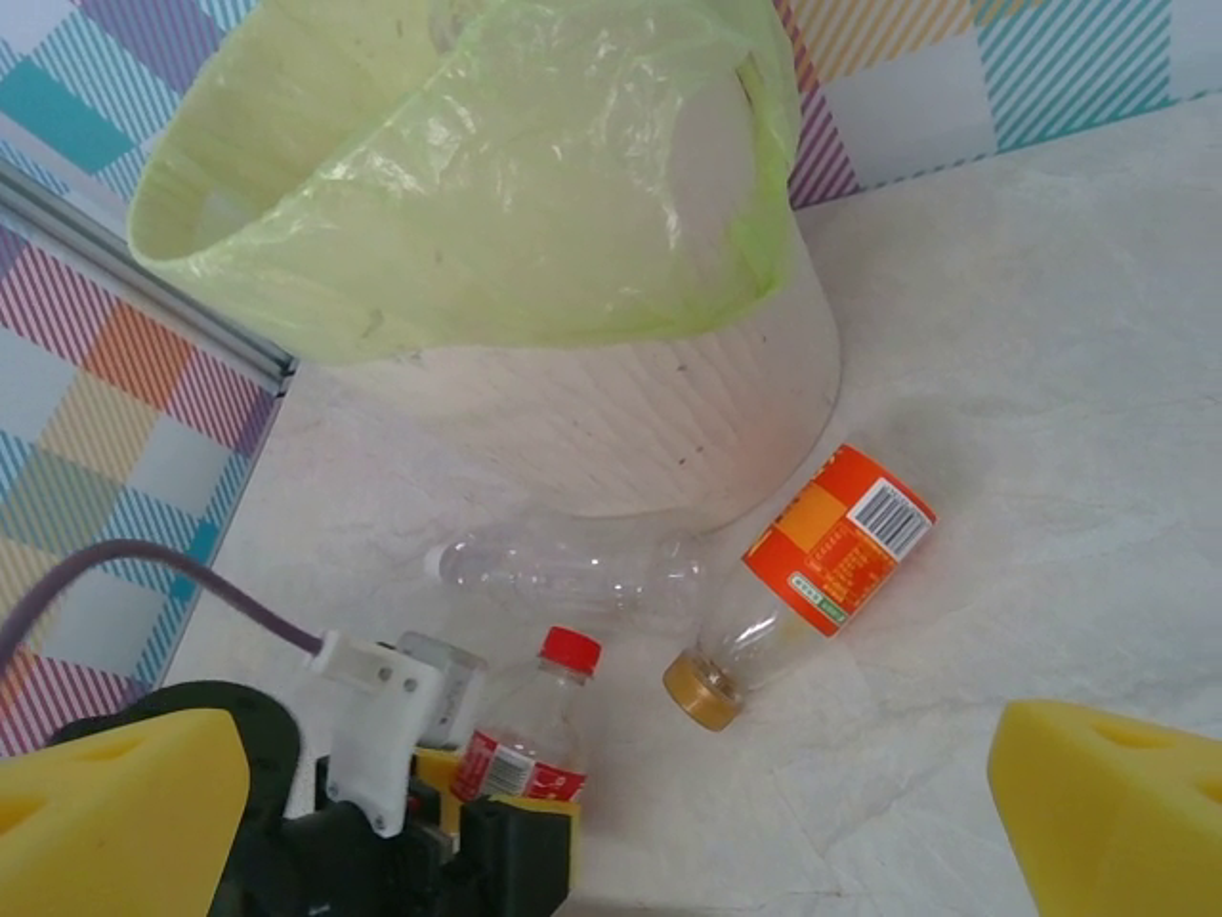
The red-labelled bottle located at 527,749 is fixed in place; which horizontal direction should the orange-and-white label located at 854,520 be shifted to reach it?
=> left
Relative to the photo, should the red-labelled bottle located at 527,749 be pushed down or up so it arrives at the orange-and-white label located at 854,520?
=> up
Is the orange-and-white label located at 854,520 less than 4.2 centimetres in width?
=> nope
